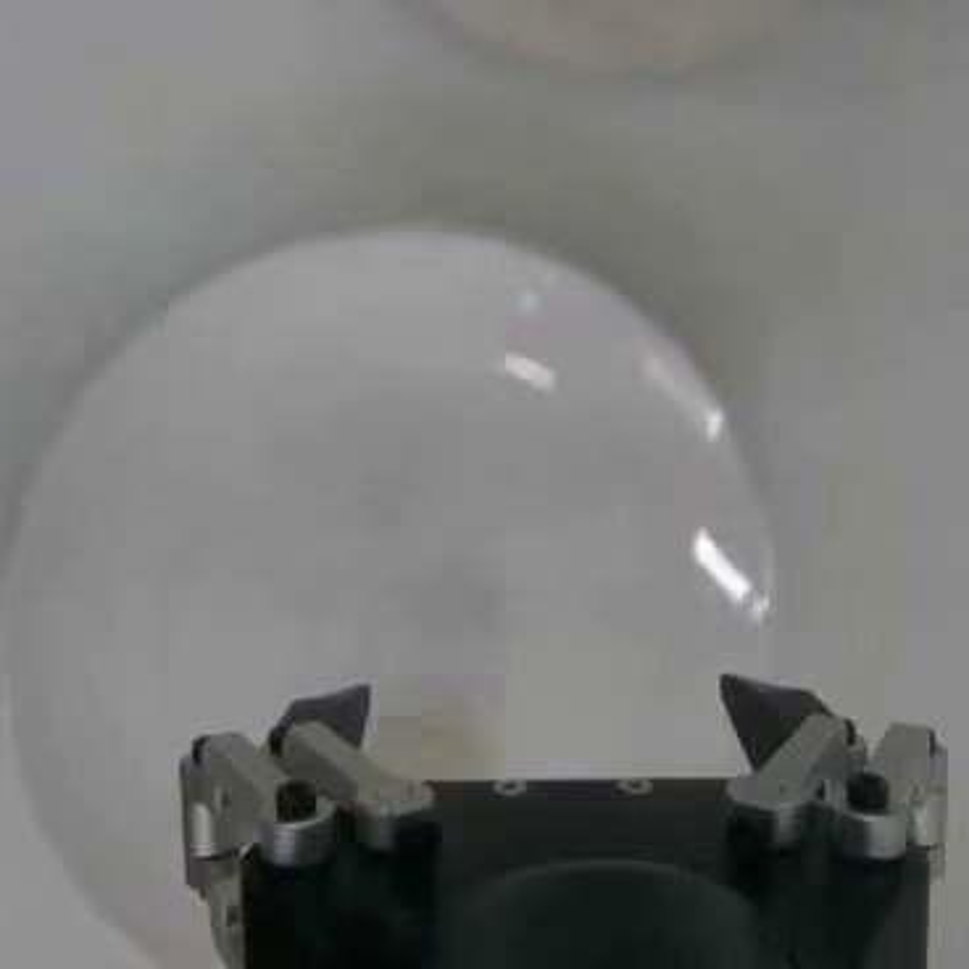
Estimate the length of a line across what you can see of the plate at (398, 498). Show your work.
Physical size ~ 30.0 cm
Opposite edges: (11, 686), (731, 432)
Size in pixels = sqrt((731 - 11)**2 + (686 - 432)**2) = 763 px
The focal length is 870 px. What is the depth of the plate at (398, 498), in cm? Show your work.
Depth = focal length * physical size / size in pixels = 870 * 30.0 / 763 = 34.2 cm
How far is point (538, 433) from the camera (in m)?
0.374
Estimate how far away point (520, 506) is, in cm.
37.5
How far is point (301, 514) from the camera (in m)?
0.347
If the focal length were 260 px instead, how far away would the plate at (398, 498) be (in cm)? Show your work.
Depth = focal length * physical size / size in pixels = 260 * 30.0 / 763 = 10.2 cm
